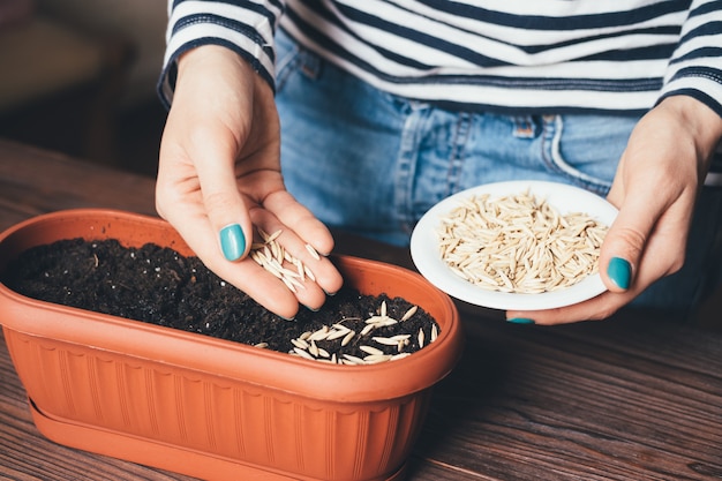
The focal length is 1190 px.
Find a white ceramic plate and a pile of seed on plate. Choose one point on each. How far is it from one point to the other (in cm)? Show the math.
White ceramic plate: pixel (505, 299), depth ≈ 64.5 cm
Pile of seed on plate: pixel (519, 243), depth ≈ 70.6 cm
Difference in the image plane ≈ 3.4 cm
Depth difference = 70.6 - 64.5 = 6.1 cm
Distance = √(difference in the image plane² + depth difference²) = √(3.4² + 6.1²) = 7.0 cm
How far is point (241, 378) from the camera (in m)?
0.59
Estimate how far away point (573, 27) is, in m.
0.74
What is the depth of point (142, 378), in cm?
61.1
